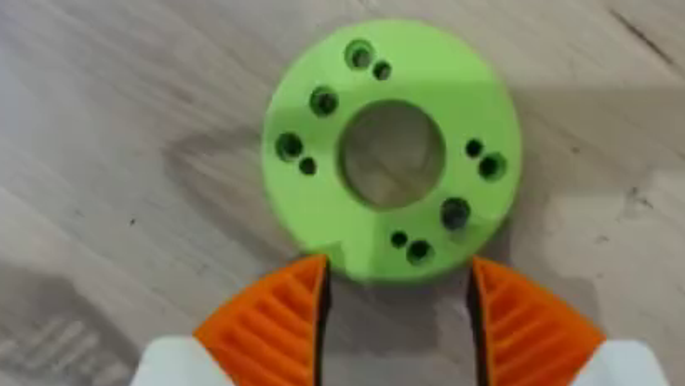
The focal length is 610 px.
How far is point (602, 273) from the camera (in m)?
0.233
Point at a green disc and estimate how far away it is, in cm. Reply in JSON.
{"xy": [381, 62], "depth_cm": 20.2}
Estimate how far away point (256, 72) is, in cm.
22.0
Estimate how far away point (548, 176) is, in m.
0.226
